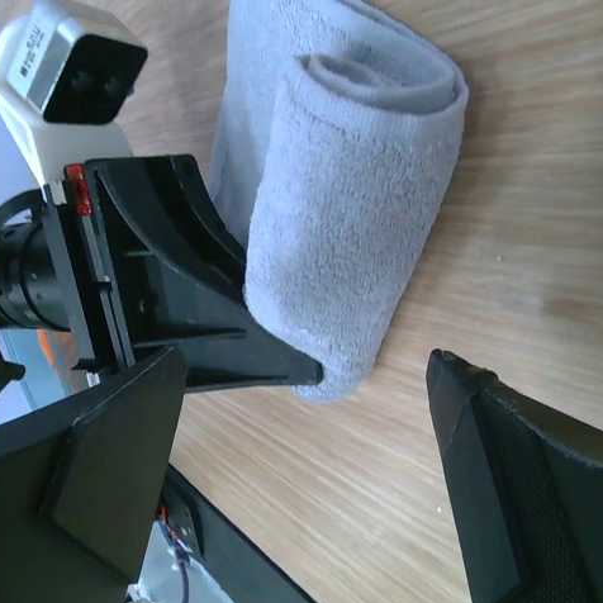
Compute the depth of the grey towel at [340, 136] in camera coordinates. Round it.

approximately 5 inches

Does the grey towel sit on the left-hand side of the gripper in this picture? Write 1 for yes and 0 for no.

0

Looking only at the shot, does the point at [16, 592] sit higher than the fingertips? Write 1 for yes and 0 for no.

0

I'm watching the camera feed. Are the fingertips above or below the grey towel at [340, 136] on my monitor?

below

